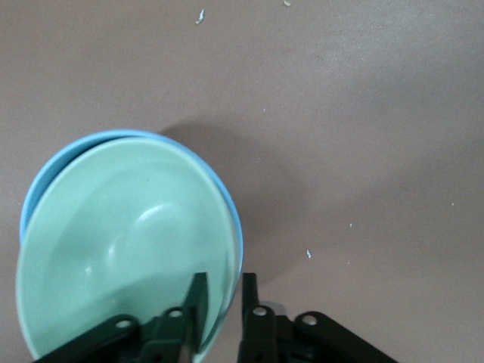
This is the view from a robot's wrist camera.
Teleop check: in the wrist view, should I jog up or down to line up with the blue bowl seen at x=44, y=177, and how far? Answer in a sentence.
Looking through the wrist camera, the vertical separation between the gripper's forward line and the blue bowl seen at x=44, y=177 is 6.2 centimeters up.
